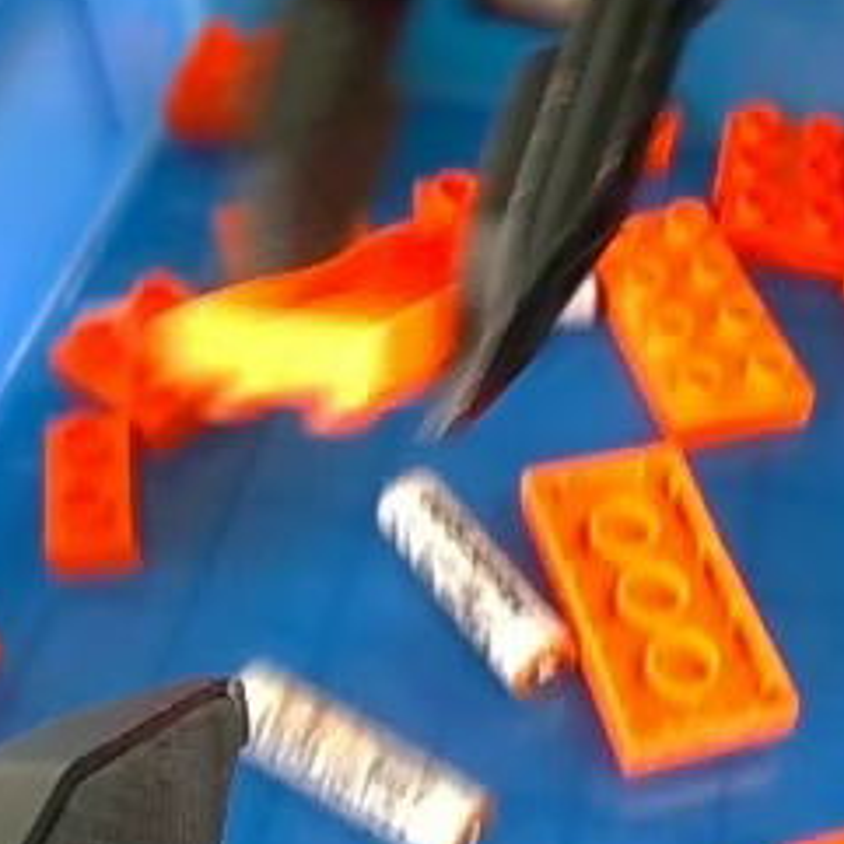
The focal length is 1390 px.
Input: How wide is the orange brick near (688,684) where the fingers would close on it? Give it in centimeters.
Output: 3.0 cm.
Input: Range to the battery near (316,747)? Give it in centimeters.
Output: 22.2 cm.
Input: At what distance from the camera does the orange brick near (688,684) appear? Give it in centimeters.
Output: 22.9 cm.
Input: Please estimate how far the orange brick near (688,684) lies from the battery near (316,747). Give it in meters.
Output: 0.061 m.
